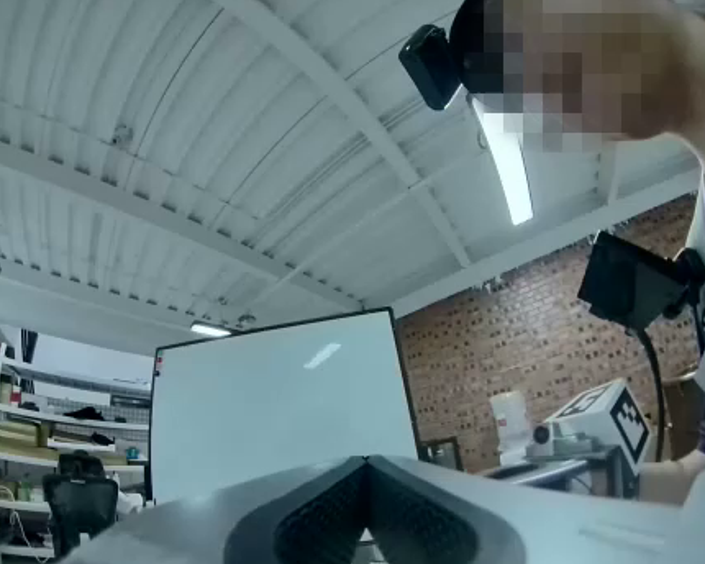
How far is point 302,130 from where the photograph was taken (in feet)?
4.71

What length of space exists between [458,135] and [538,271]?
1.43 meters

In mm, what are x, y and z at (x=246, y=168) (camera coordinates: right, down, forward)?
(-699, -783, 1579)

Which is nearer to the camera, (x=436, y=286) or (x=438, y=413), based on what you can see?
(x=438, y=413)

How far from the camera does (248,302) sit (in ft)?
9.42

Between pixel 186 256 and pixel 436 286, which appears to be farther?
pixel 436 286

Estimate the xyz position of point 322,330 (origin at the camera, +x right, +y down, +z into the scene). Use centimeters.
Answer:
(-12.4, 19.5, 98.7)

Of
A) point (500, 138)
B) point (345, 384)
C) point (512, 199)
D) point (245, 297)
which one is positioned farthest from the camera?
point (245, 297)

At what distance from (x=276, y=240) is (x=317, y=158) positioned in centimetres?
85.0

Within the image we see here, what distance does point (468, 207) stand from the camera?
2.02 m

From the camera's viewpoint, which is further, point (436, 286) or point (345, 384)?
point (436, 286)

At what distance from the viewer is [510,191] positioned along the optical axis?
1.46 m

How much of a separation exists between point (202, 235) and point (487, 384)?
273.3 cm

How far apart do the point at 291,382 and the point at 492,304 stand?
206.2 centimetres

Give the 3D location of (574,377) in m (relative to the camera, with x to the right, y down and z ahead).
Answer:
(1.814, 0.697, 1.495)

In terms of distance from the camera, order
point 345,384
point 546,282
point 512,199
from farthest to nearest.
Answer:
point 546,282, point 512,199, point 345,384

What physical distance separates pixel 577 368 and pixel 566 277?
0.80m

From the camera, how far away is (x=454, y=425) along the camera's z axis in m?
1.94

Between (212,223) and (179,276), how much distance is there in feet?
2.71

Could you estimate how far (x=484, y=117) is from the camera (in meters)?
1.06

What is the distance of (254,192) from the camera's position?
1.75 metres

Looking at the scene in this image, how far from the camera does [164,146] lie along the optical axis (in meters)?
1.31

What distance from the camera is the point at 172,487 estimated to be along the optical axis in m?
0.67
